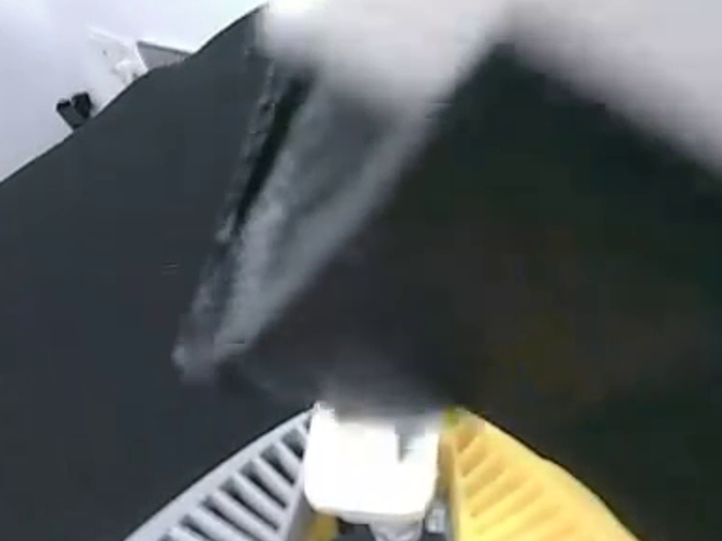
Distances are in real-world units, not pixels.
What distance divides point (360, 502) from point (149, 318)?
28.3cm

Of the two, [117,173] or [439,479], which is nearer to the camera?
[439,479]

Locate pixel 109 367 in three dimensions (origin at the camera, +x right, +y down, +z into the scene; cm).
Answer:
(-10.2, 3.9, 35.5)

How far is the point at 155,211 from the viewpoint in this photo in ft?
1.43

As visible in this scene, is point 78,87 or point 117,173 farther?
point 78,87

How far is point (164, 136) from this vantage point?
19.38 inches

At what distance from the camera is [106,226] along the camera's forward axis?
0.44 meters

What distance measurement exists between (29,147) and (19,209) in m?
1.34

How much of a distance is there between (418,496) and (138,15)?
1383mm

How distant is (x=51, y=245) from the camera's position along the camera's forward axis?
439 mm

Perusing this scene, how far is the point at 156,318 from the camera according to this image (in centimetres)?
37.0

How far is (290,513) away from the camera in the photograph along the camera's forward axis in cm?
9.8

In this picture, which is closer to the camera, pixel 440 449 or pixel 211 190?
pixel 440 449

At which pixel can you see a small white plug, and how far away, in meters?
(373, 483), 0.106 meters

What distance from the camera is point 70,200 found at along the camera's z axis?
1.536 feet

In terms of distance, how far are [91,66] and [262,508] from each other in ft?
5.22

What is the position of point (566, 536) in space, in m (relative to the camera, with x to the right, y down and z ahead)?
(0.023, 0.030, 0.095)

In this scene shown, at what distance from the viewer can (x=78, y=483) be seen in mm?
311
